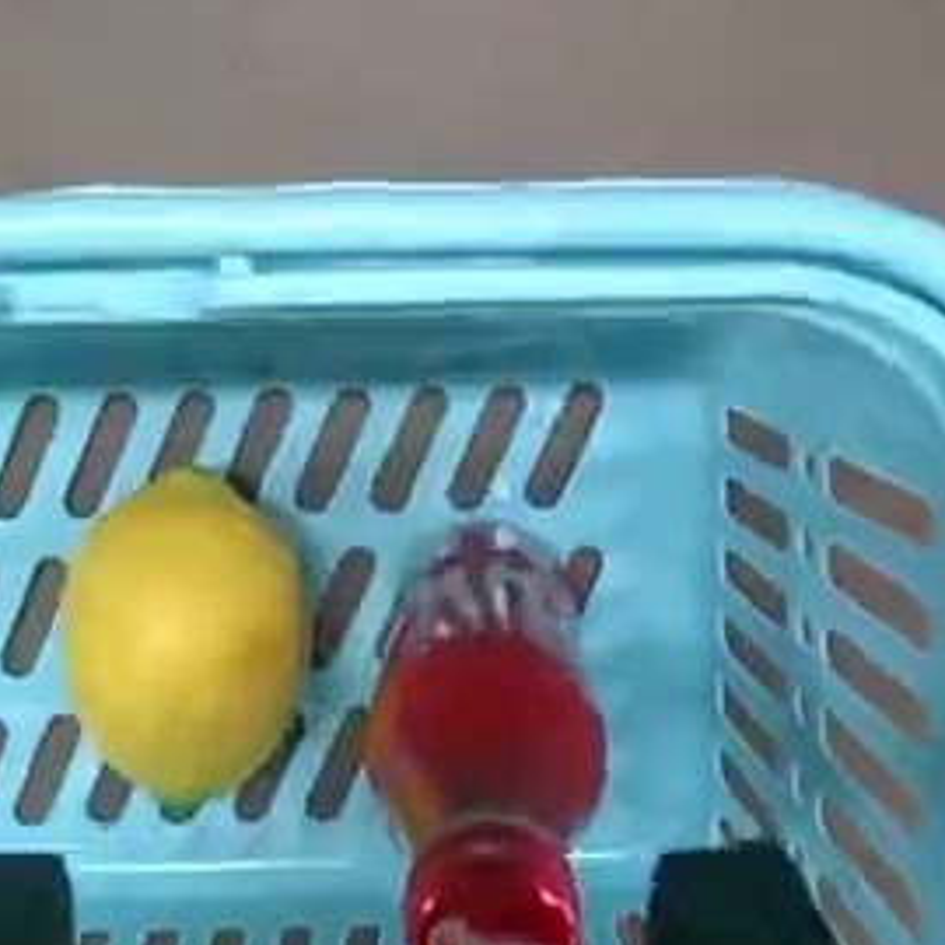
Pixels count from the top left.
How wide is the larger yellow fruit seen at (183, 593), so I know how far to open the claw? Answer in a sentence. To fit around the larger yellow fruit seen at (183, 593), the fingers should spread 7.1 centimeters.
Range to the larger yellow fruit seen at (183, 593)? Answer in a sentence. The camera is separated from the larger yellow fruit seen at (183, 593) by 33.7 centimeters.
